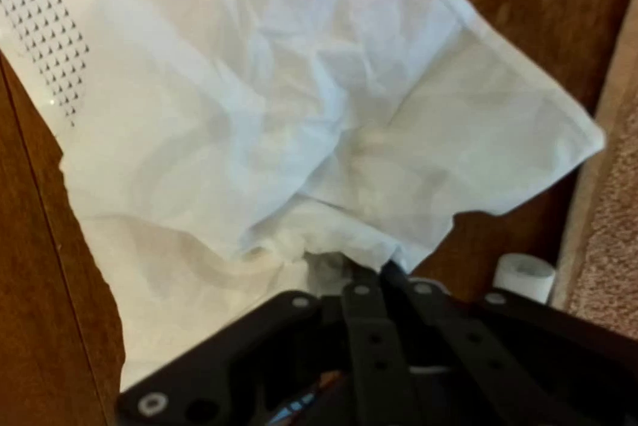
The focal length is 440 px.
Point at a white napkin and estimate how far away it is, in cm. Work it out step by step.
Position in the image: (304, 120)
Edges: (65, 182), (480, 19)
Size in pixels = √((480 − 65)² + (182 − 19)²) = 446 px
True size ≈ 14.3 cm
Distance from the camera = focal length × true size / size in pixels = 440 × 14.3 / 446 = 14.1 cm
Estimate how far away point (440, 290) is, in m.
0.128
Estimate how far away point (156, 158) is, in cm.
14.6
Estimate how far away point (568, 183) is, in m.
0.151
